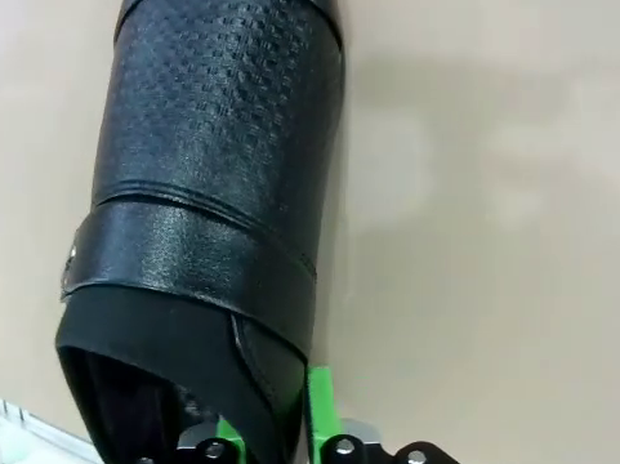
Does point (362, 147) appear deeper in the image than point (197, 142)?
Yes.

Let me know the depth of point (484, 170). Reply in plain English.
The camera is 17 centimetres from point (484, 170).

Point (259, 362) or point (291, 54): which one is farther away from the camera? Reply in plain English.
point (291, 54)

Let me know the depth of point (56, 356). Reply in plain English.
The depth is 24 centimetres.

